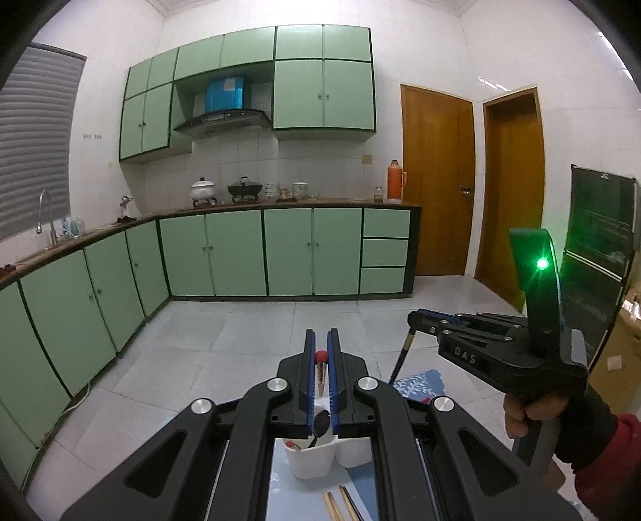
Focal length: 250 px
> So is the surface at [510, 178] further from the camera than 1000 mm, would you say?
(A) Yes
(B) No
A
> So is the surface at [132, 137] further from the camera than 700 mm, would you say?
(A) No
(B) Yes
B
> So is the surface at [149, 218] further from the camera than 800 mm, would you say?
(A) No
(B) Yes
B
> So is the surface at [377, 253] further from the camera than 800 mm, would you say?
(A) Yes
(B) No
A
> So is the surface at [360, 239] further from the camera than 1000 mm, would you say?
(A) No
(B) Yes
B
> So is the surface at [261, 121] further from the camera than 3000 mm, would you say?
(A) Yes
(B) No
B
